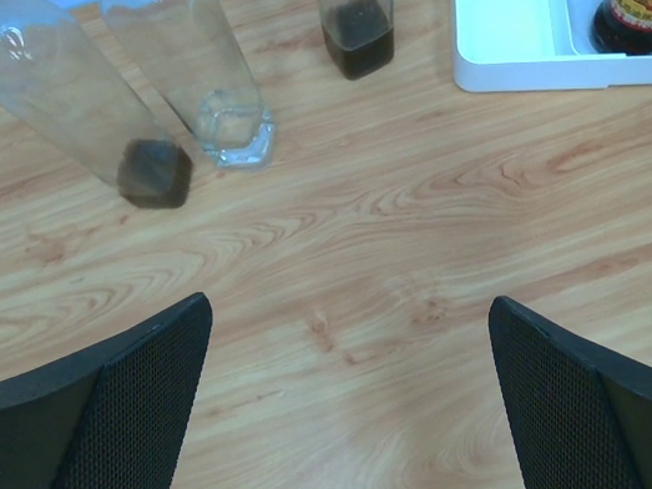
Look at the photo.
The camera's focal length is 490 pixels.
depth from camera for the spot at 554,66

39.5 centimetres

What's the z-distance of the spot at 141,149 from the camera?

37.6 centimetres

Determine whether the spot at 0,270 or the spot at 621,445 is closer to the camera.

the spot at 621,445

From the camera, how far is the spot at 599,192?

39.1 centimetres

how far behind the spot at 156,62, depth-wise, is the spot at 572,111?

11.2 centimetres

